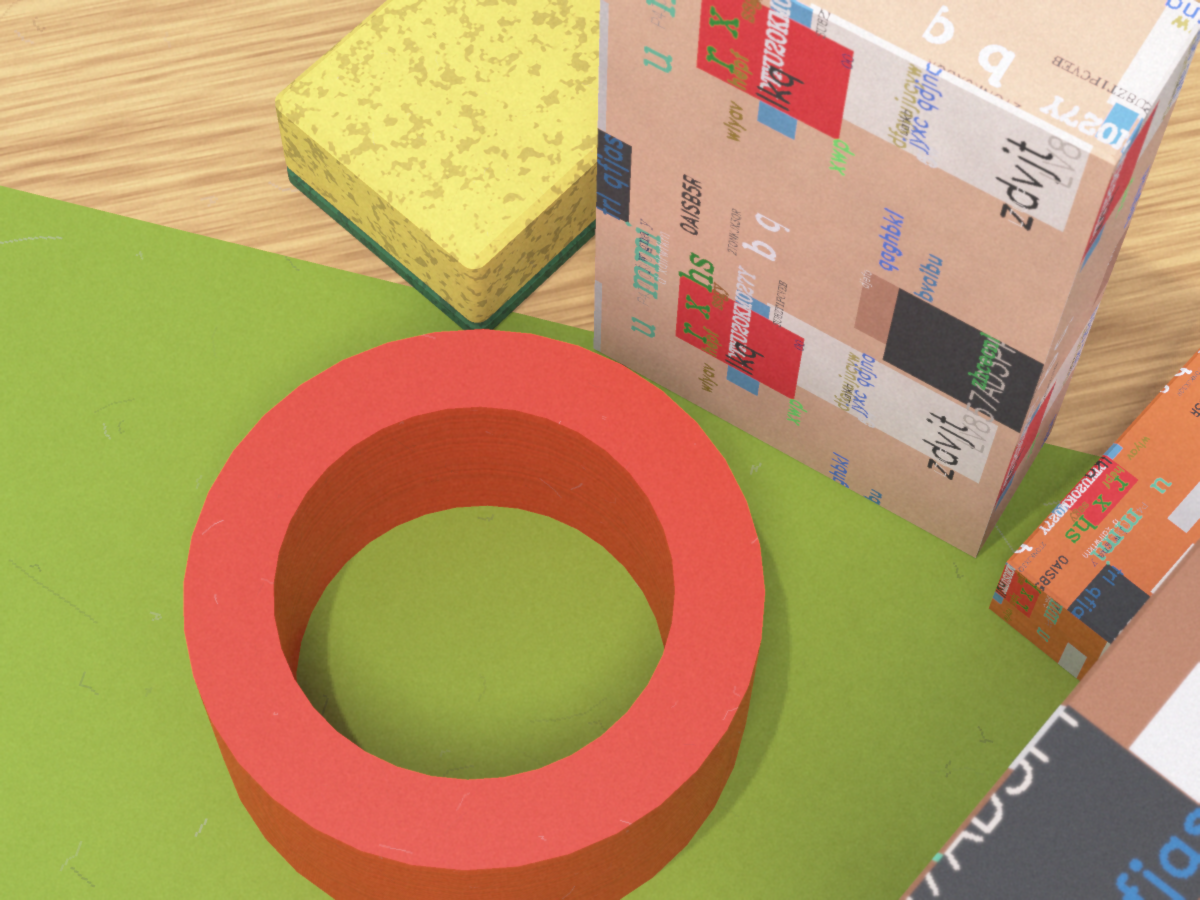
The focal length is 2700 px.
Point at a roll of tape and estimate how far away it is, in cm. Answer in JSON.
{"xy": [442, 455], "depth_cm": 54.6}
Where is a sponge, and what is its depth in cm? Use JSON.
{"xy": [456, 144], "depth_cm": 56.9}
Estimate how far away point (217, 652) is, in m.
0.51
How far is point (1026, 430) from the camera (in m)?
0.52
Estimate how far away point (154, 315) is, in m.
0.59
